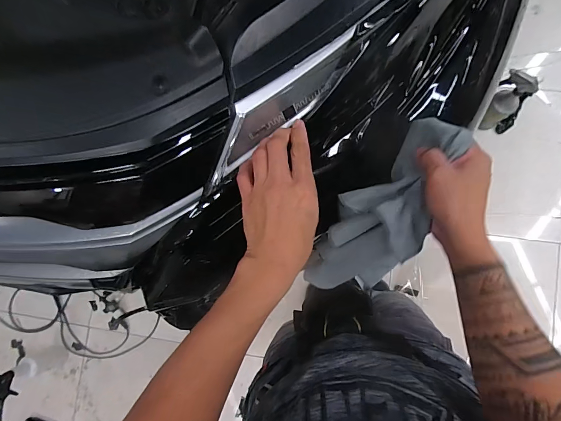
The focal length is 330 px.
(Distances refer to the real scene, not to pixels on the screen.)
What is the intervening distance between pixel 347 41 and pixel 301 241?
0.644 ft

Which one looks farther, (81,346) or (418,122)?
(81,346)

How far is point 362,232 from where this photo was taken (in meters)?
0.389

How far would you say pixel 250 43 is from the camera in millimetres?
313

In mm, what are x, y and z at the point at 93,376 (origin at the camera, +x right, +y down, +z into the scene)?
(-857, 760, 1450)

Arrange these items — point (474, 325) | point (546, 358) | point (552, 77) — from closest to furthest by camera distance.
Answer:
point (546, 358) < point (474, 325) < point (552, 77)

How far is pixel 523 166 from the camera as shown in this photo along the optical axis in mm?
1439

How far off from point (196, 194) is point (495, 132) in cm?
147.8

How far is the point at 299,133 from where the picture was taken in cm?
33.0

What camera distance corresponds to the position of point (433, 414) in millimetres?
280

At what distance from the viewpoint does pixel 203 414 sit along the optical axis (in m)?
0.269

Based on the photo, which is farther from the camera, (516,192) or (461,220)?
(516,192)

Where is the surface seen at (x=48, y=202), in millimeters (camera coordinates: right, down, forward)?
(-668, -21, 946)

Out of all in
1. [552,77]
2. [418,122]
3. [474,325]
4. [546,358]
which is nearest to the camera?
[546,358]

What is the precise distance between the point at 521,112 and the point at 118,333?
196.9 centimetres

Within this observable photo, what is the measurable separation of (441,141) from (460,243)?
4.28 inches

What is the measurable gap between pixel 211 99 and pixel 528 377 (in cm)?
36.7

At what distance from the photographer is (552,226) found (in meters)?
1.465

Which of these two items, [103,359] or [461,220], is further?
[103,359]

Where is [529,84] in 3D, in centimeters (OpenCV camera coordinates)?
(80.8, -40.6, 111.8)

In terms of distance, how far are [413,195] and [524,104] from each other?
1396 mm

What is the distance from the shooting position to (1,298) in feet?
5.148

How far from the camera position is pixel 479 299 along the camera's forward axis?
29.6 centimetres
